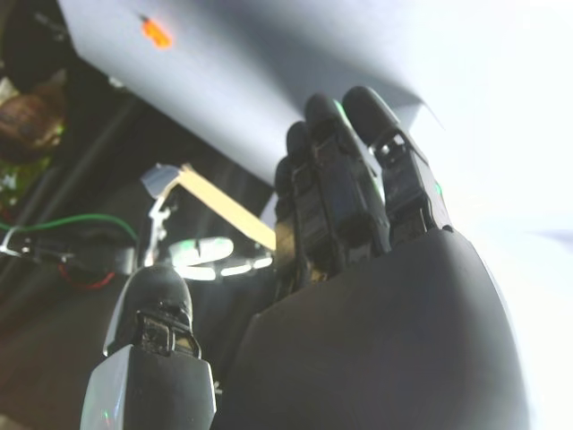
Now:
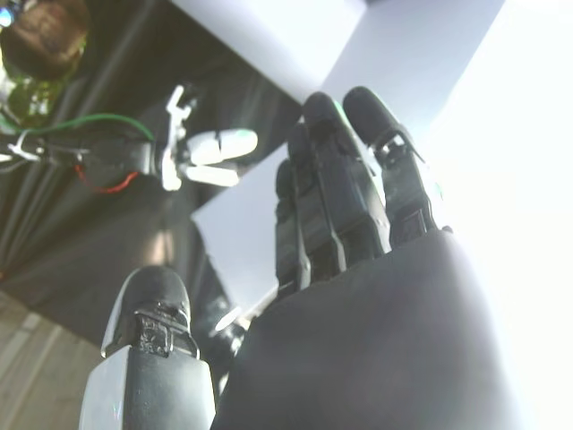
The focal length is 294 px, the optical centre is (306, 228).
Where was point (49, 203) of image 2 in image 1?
[11, 286]
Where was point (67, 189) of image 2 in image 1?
[31, 271]
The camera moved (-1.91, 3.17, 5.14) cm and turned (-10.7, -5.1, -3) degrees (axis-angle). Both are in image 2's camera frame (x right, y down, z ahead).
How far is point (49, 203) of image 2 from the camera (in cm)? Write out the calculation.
In image 1: (11, 286)
Lens distortion: too large to triangulate
Depth ≈ 76.3 cm
